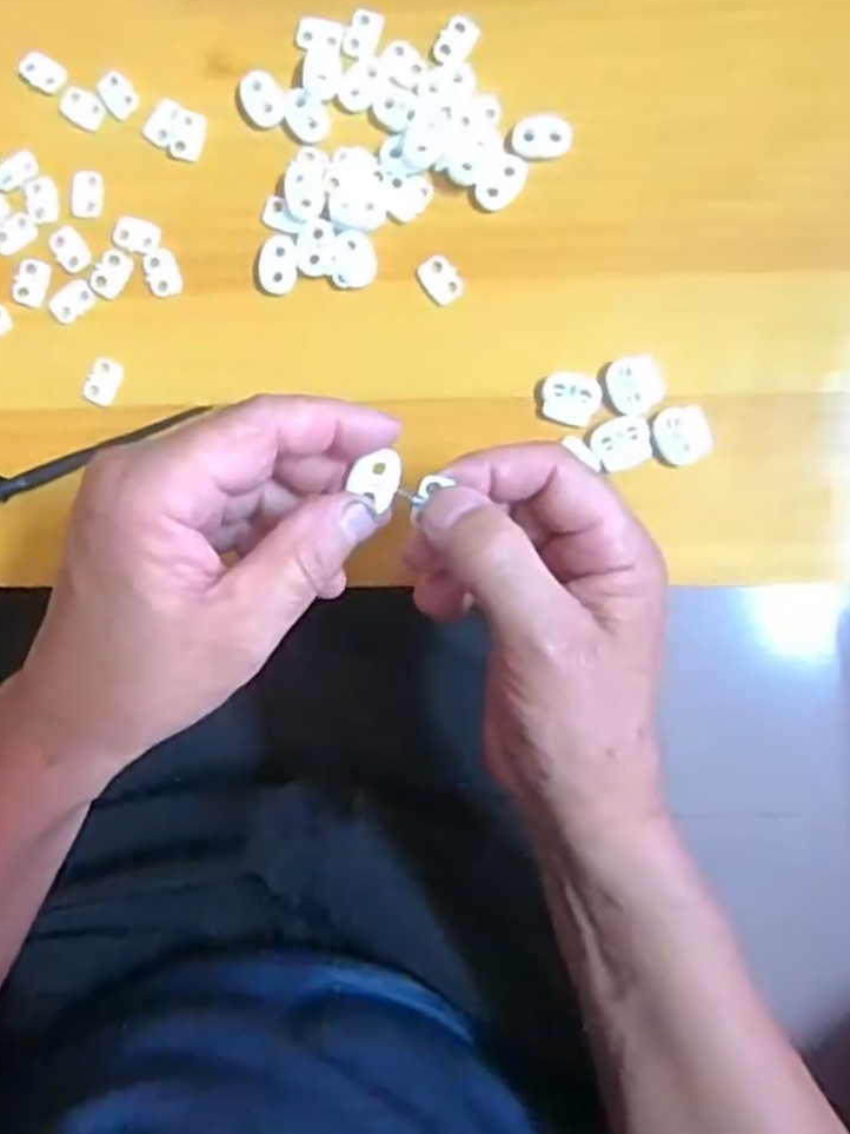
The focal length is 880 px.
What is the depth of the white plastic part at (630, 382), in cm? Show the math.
Opposite edges: (603, 385), (665, 385)
Real size ≈ 2.4 cm
Apparent size = 665 − 603 = 62 px
Distance from the camera = focal length × real size ÷ apparent size = 880 × 2.4 ÷ 62 = 34.1 cm
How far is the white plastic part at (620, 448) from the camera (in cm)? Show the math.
Opposite edges: (588, 446), (651, 446)
Real size ≈ 2.4 cm
Apparent size = 651 − 588 = 63 px
Distance from the camera = focal length × real size ÷ apparent size = 880 × 2.4 ÷ 63 = 33.5 cm
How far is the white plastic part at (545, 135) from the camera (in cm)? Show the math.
Opposite edges: (509, 138), (572, 138)
Real size ≈ 2.5 cm
Apparent size = 572 − 509 = 63 px
Distance from the camera = focal length × real size ÷ apparent size = 880 × 2.5 ÷ 63 = 34.9 cm
